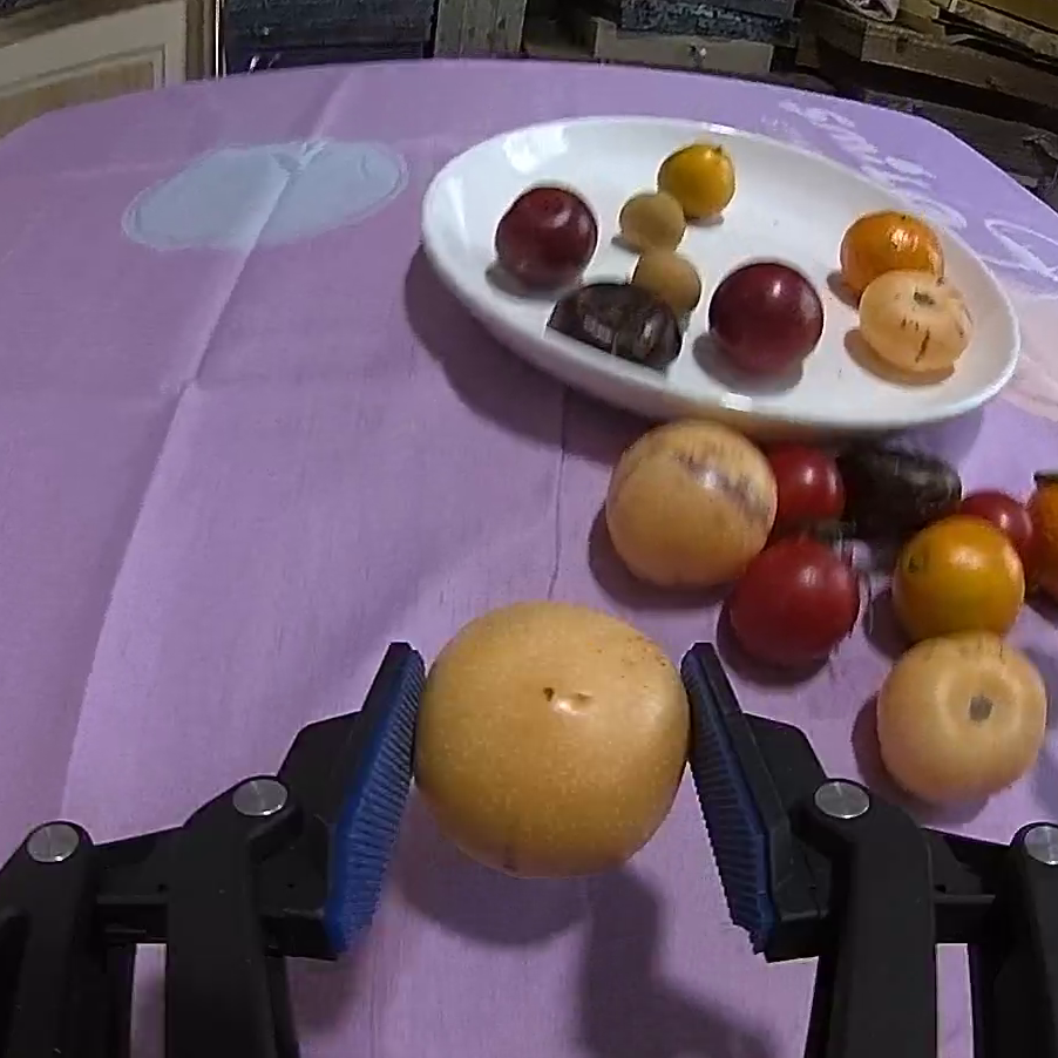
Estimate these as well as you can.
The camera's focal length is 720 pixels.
1. I'm about to grab the yellow pear at (550,734). How wide is it, in cm? Number only.
4.1
2. Depth reading at the yellow pear at (550,734), in cm? Number only.
9.4
